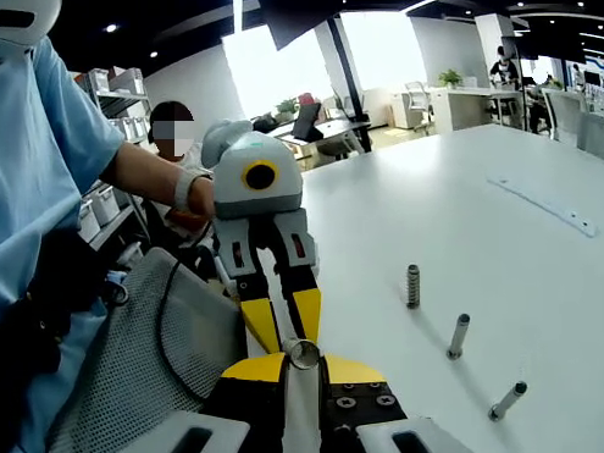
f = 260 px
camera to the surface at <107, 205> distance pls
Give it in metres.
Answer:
~1.58 metres
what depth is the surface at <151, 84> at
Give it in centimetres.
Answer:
~365 centimetres
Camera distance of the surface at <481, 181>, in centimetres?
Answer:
~49 centimetres
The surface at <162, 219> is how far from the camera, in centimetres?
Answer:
~108 centimetres
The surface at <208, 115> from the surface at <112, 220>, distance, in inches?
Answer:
~122 inches
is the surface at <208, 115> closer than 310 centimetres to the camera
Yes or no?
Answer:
no
